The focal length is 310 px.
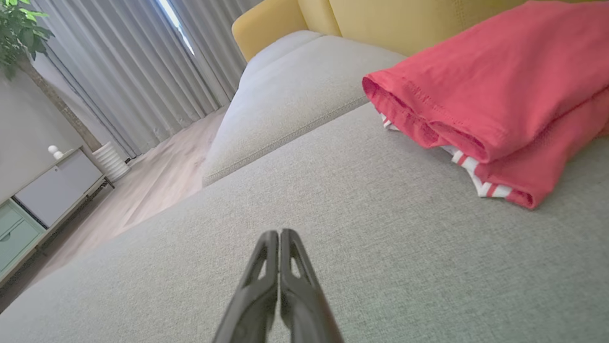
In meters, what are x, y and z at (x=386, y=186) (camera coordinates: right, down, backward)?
(0.067, 0.013, -0.261)

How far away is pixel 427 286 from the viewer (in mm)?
175

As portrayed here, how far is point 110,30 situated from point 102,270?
3800 millimetres

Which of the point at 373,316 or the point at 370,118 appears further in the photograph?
the point at 370,118

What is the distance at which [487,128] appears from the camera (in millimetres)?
205

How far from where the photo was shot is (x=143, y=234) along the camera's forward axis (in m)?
0.421

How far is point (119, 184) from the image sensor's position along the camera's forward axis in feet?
9.509

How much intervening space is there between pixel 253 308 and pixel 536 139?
0.680ft

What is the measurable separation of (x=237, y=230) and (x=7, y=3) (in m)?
3.639

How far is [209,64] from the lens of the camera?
11.528 feet

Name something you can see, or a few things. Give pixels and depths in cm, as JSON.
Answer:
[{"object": "low cabinet", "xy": [4, 228], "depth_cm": 171.2}]

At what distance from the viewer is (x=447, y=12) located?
22.84 inches

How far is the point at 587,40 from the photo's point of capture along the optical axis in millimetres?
223

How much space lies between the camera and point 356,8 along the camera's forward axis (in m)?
1.102

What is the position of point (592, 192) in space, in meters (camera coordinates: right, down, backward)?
(0.166, 0.012, -0.184)

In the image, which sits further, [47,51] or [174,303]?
[47,51]

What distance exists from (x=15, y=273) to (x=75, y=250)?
508 millimetres
